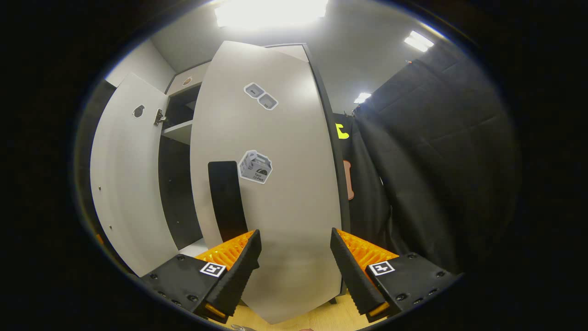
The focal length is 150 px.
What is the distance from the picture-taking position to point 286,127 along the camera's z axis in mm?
277

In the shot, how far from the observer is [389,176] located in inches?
38.25

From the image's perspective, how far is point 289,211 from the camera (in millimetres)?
253

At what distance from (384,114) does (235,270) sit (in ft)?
4.294

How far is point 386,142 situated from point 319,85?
97.4cm

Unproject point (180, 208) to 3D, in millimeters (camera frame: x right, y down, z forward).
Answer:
(-399, 169, 380)

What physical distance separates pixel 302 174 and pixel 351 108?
1697 millimetres

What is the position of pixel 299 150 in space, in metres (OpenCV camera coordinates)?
(0.011, -0.032, 0.277)

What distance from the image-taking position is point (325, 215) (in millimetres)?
269

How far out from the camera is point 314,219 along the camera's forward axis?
26.3cm

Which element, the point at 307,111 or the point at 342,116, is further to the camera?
the point at 342,116

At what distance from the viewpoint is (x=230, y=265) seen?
7.7cm

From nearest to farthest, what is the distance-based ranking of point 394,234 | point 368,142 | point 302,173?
point 302,173 → point 394,234 → point 368,142

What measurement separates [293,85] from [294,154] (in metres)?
0.193

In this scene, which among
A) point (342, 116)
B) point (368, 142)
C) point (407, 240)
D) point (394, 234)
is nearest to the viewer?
point (407, 240)

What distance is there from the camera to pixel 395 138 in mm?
909

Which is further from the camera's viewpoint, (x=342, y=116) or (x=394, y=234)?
(x=342, y=116)

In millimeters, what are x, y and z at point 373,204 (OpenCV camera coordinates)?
(662, 361, 1054)

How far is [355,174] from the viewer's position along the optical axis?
3.721 feet

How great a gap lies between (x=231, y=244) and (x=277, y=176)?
0.163 metres

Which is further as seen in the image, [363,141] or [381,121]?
[363,141]

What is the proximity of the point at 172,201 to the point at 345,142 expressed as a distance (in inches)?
49.65

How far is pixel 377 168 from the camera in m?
1.108
